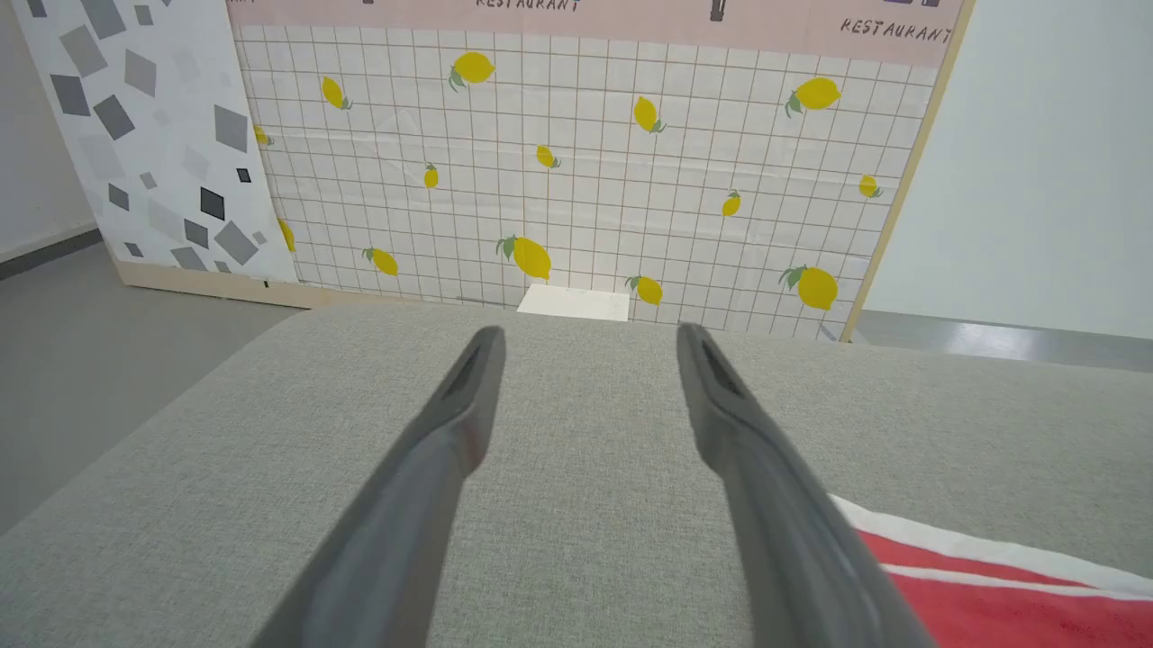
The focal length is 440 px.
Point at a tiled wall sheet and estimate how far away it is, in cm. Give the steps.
Pixel: (667, 172)
Opposite edges: (262, 153), (891, 200)
Size in pixels = √((891 - 262)² + (200 - 153)²) = 631 px
Actual size ≈ 121.8 cm
Depth = focal length × actual size / size in pixels = 440 × 121.8 / 631 = 84.9 cm
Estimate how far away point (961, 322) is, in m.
1.052
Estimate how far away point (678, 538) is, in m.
0.221
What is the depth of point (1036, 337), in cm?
105.2
